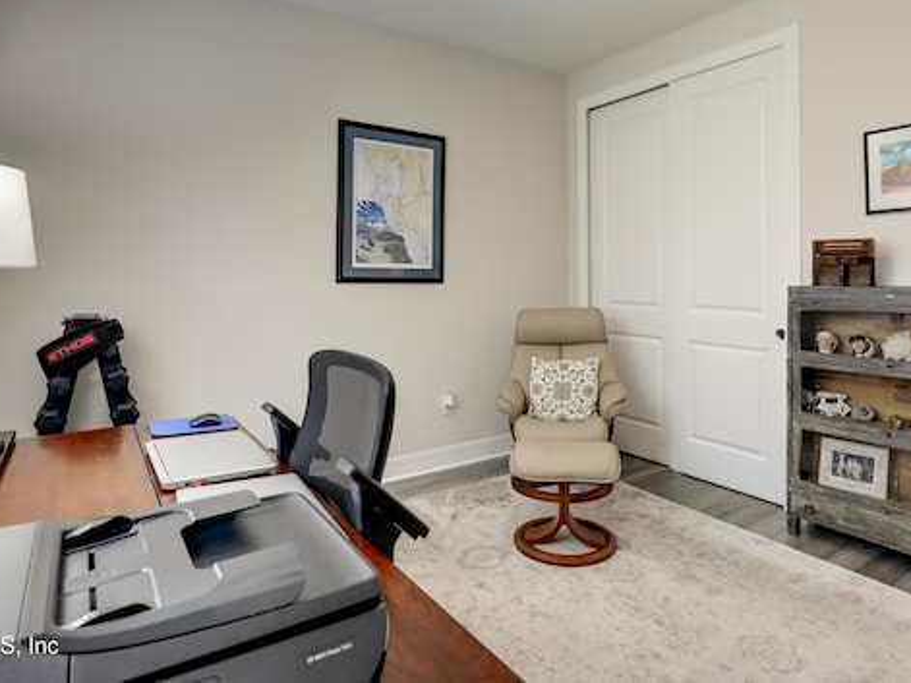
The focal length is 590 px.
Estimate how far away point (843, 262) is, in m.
2.760
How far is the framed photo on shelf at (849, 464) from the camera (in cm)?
262.9
